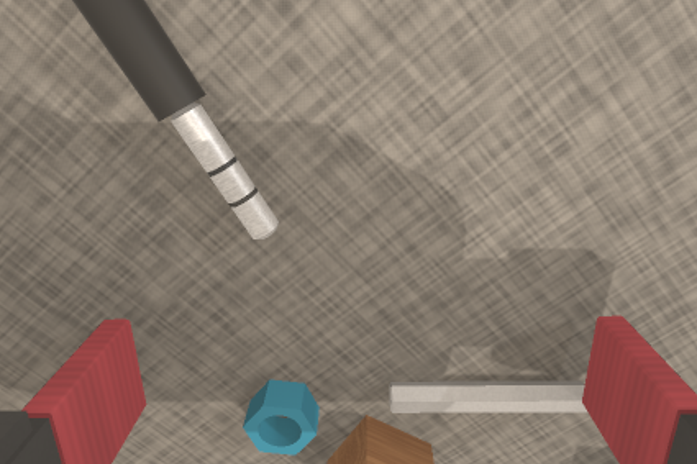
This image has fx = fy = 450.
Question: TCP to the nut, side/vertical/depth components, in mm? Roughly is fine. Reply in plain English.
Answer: 21 mm to the left, 25 mm down and 5 mm forward to get there.

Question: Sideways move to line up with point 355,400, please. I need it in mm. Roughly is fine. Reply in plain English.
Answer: From here, 2 mm to the left.

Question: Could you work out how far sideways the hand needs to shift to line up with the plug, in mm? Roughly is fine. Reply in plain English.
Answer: Should be 36 mm to the left.

